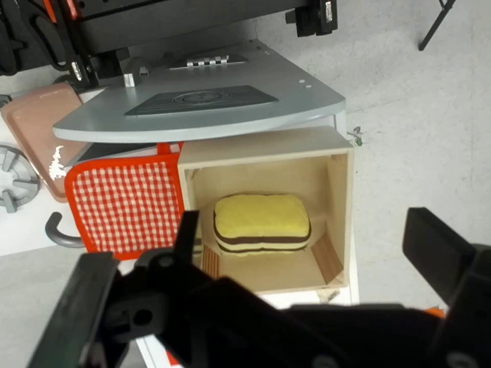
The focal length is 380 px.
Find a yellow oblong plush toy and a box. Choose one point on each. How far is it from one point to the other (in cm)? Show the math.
Yellow oblong plush toy: at (261, 221), depth ≈ 32.1 cm
Box: at (295, 155), depth ≈ 27.4 cm
Gap in the image plane ≈ 5.8 cm
Depth gap = 32.1 − 27.4 = 4.7 cm
Straight-line distance = √(gap in the image plane² + depth gap²) = √(5.8² + 4.7²) = 7.5 cm
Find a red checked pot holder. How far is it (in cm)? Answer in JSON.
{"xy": [125, 197], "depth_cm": 35.0}
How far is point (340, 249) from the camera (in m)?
0.32
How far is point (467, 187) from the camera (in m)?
1.28
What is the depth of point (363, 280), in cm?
144.3
